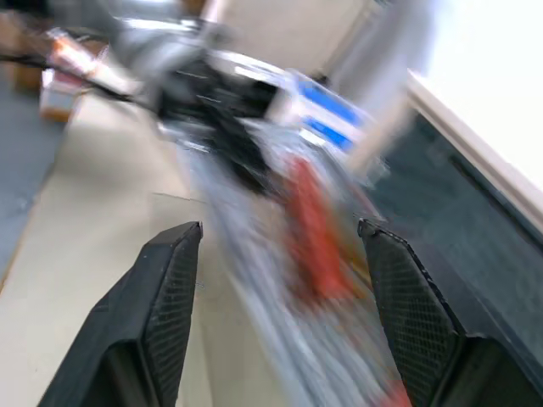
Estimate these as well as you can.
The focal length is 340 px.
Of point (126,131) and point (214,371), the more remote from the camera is point (126,131).
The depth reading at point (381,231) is eighty-nine millimetres.
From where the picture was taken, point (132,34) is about two hundred forty-five millimetres away.
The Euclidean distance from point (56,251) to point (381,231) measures two hundred thirty-six millimetres.
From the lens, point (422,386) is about sixty-eight millimetres away.
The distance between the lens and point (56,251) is two hundred thirty-seven millimetres.
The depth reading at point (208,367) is two hundred twenty-three millimetres.
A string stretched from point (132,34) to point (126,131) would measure one hundred eleven millimetres.
